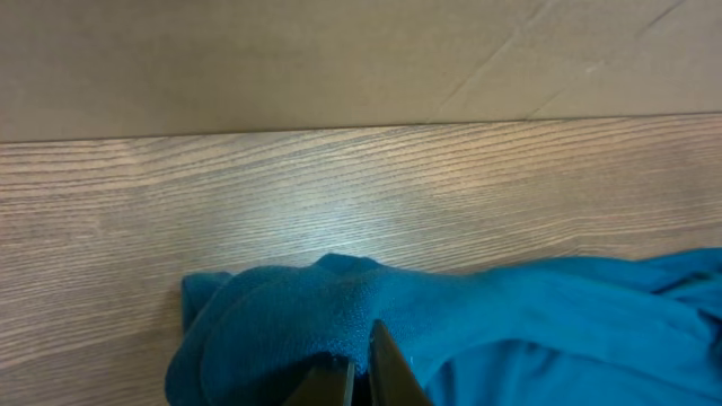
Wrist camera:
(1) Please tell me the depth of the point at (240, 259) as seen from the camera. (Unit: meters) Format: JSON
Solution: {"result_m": 0.320}
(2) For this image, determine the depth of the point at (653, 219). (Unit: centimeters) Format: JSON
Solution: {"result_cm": 48.9}
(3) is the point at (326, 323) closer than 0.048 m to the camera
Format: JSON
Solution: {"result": false}
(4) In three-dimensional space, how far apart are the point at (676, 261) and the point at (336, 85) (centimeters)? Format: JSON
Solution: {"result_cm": 48.5}
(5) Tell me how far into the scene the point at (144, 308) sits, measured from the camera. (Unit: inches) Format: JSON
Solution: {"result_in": 11.4}
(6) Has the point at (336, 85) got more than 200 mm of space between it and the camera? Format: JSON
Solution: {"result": true}
